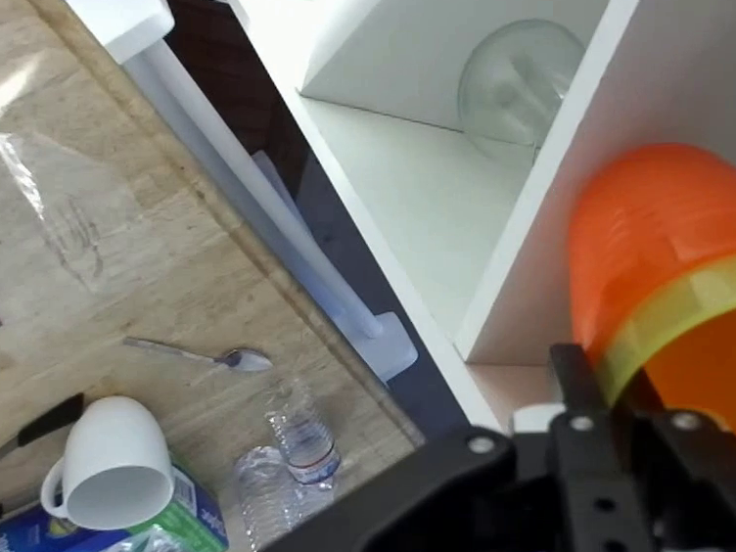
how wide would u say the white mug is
Approximately 11.1 centimetres.
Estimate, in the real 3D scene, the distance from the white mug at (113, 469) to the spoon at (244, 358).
Approximately 16.6 centimetres.
